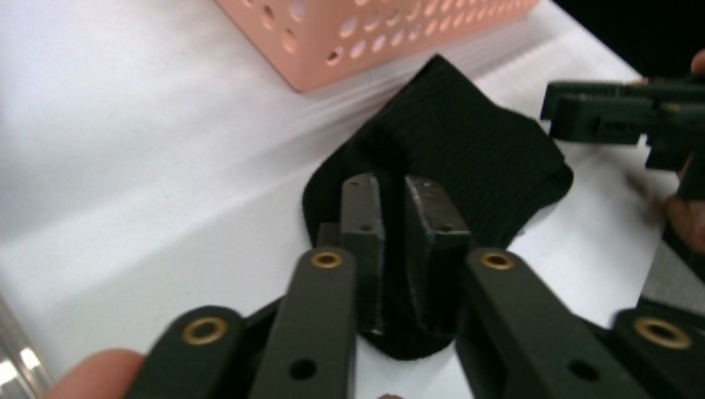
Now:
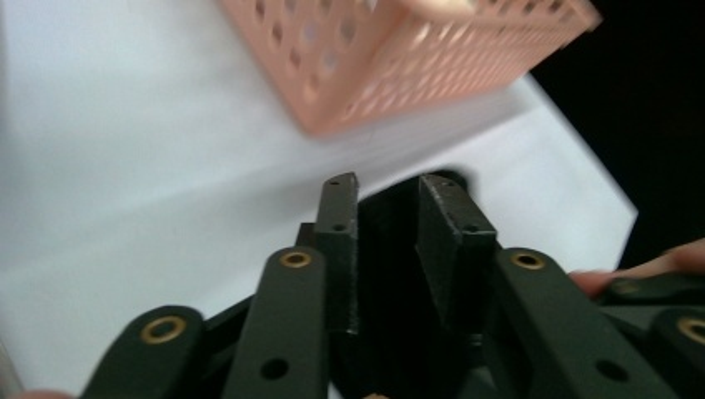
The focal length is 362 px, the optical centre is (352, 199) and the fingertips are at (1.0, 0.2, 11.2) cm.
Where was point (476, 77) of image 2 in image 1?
[485, 3]
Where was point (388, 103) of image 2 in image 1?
[379, 43]
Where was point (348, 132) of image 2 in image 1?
[341, 82]
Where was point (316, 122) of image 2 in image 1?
[302, 76]
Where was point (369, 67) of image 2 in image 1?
[346, 5]
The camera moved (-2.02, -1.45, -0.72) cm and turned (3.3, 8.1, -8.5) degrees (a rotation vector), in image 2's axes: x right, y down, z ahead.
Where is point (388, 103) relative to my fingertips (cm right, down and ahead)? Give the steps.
In image 1: (379, 43)
Lens distortion: small
Corrected for the turn = (379, 43) rotated by (-3.3, -8.1, 8.5) degrees = (349, 70)
Parallax in x = 349 - 388 = -39 px
Pixels from centre = 349 - 352 = -3 px
Depth = (focal length * move right - pixels from centre * move ahead) / parallax = (362 * (-2.02) - (-3) * (-0.72)) / (-39) = (-731.24 - 2.16) / (-39) = -733.4 / (-39) = 18.8 cm
Right of the camera = (x - centre x) * depth / focal length = (388 - 352) * 18.8 / 362 = 1.9 cm
Down from the camera = (y - centre y) * depth / focal length = (103 - 199) * 18.8 / 362 = -5.0 cm
Offset = (right, down, depth) - fingertips = (1.9, -5.0, 18.8) - (1.0, 0.2, 11.2) = (0.9, -5.2, 7.6) cm
Between the fingers? no
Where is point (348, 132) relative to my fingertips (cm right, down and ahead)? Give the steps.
In image 1: (341, 82)
Lens distortion: small
Corrected for the turn = (341, 82) rotated by (-3.3, -8.1, 8.5) degrees = (306, 99)
Parallax in x = 306 - 348 = -42 px
Pixels from centre = 306 - 352 = -46 px
Depth = (focal length * move right - pixels from centre * move ahead) / parallax = (362 * (-2.02) - (-46) * (-0.72)) / (-42) = (-731.24 - 33.12) / (-42) = -764.36 / (-42) = 18.2 cm
Right of the camera = (x - centre x) * depth / focal length = (348 - 352) * 18.2 / 362 = -0.2 cm
Down from the camera = (y - centre y) * depth / focal length = (132 - 199) * 18.2 / 362 = -3.4 cm
Offset = (right, down, depth) - fingertips = (-0.2, -3.4, 18.2) - (1.0, 0.2, 11.2) = (-1.2, -3.6, 7.0) cm
Between the fingers? no
